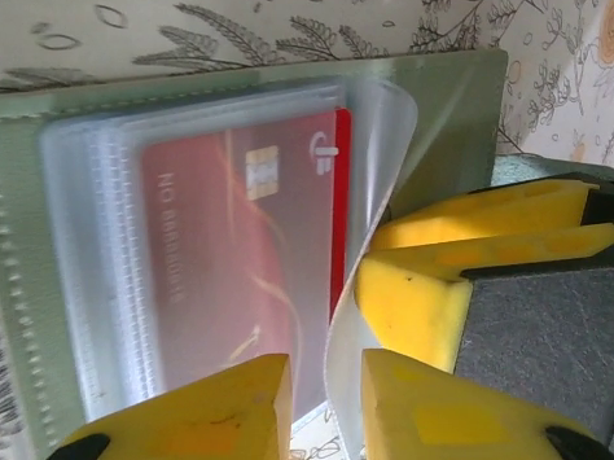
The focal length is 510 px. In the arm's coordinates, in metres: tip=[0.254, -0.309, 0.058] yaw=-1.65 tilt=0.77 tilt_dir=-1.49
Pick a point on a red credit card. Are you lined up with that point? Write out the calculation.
Red credit card: pixel (240, 204)
Going straight down, the gripper lands at: (224, 304)
Gap right in the image ~ 0.006 m
Gap up in the image ~ 0.024 m
Image right, in the arm's axes = (cos(yaw), sin(yaw)) = (cos(-1.65), sin(-1.65)) = (-0.079, -0.997)
Image up, in the arm's axes = (-sin(yaw), cos(yaw)) = (0.997, -0.079)
Move = gap right * image right + gap up * image up = 0.006 * (-0.079, -0.997) + 0.024 * (0.997, -0.079) = (0.023, -0.008) m
New position = tip + move = (0.254, -0.309) + (0.023, -0.008) = (0.277, -0.317) m
Length of the move = sqrt(0.023**2 + (-0.008)**2) = 0.024 m
Lined up (within 0.02 m)? 0.024 >= 0.02, so no
